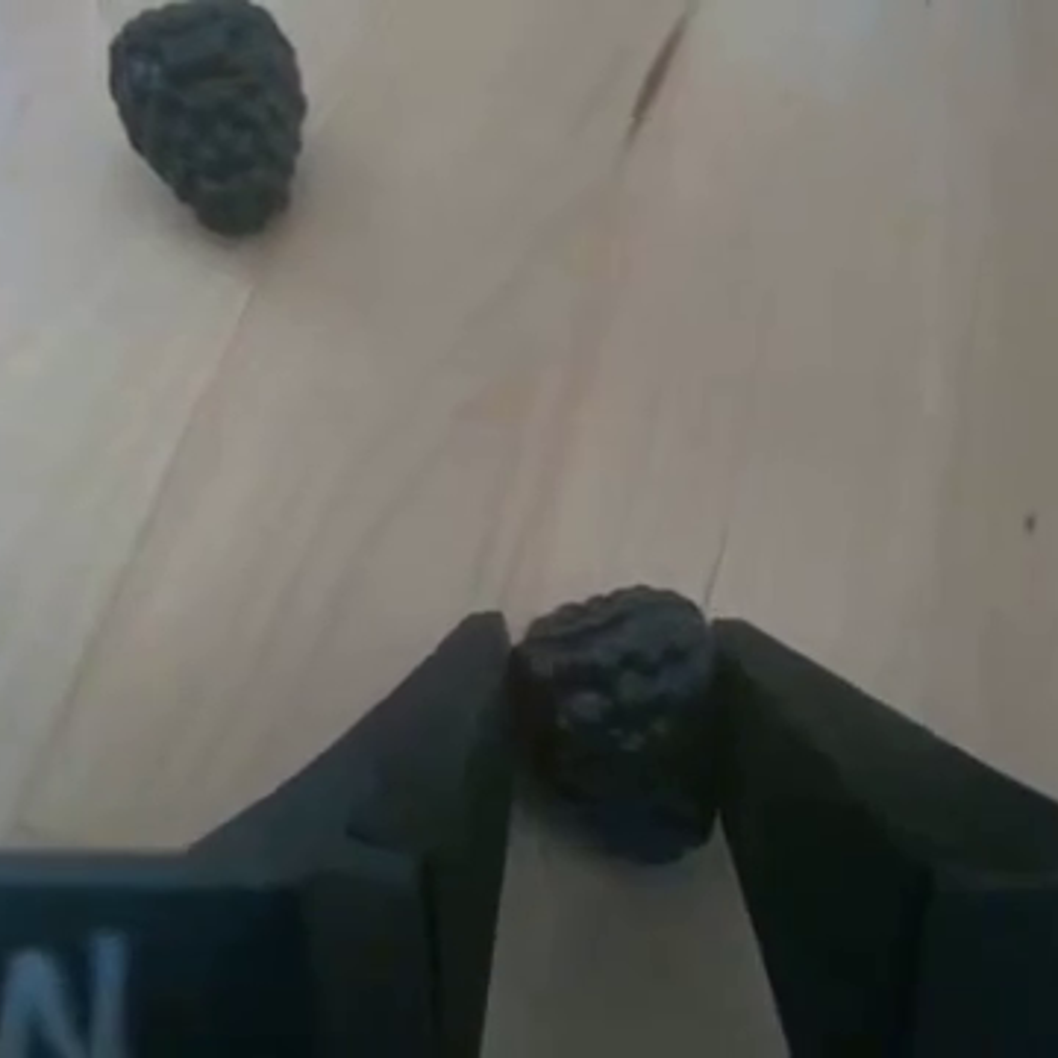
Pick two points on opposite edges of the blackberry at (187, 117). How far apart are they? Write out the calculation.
Physical span ≈ 2.0 cm
Endpoints: (121, 117), (301, 117)
Span in the image = 301 - 121 = 180 px
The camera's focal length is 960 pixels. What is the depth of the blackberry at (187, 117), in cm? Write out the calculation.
Depth = focal length · physical span / span in the image = 960 · 2.0 / 180 = 10.7 cm
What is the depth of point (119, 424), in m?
0.107
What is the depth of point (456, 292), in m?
0.117
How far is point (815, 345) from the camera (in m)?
0.118
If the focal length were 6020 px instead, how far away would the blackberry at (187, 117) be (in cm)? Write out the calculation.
Depth = focal length · physical span / span in the image = 6020 · 2.0 / 180 = 66.9 cm
